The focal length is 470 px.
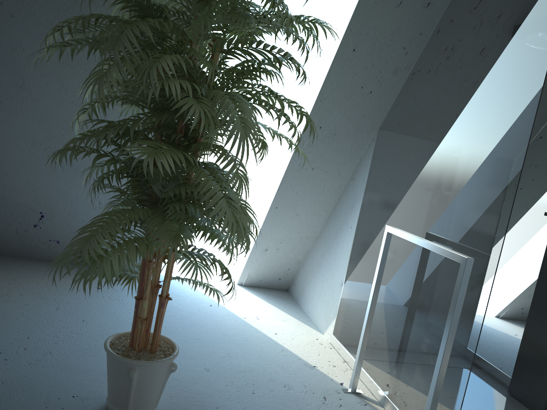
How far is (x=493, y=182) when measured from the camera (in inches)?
71.9

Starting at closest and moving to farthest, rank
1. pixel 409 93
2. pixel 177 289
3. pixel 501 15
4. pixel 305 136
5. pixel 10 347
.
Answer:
pixel 501 15 → pixel 10 347 → pixel 409 93 → pixel 305 136 → pixel 177 289

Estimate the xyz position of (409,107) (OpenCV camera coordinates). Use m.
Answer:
(0.73, -0.53, 2.54)

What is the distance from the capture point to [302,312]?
11.5 ft

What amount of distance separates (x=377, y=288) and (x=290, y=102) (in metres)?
1.06

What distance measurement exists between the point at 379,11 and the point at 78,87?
1.61 meters

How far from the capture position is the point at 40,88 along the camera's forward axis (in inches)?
98.8

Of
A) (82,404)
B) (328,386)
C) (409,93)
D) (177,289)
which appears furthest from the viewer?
(177,289)

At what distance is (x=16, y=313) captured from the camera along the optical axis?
2.50 metres

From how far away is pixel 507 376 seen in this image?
9.41ft

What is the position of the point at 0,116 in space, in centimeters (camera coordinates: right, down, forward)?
(-150, -49, 261)

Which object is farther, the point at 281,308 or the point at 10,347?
the point at 281,308

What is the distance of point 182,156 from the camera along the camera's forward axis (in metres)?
1.45

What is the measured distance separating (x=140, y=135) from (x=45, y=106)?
1.31 meters

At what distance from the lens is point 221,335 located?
276 centimetres

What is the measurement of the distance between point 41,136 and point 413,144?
81.6 inches

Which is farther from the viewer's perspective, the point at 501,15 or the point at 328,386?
the point at 328,386

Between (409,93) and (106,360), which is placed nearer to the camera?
(106,360)

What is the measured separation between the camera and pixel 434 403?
1764mm

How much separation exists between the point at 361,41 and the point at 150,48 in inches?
48.5

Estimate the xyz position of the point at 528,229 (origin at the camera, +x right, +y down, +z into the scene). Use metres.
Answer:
(1.57, 0.15, 2.91)

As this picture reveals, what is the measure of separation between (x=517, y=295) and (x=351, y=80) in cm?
167

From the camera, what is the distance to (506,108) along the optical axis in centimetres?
182
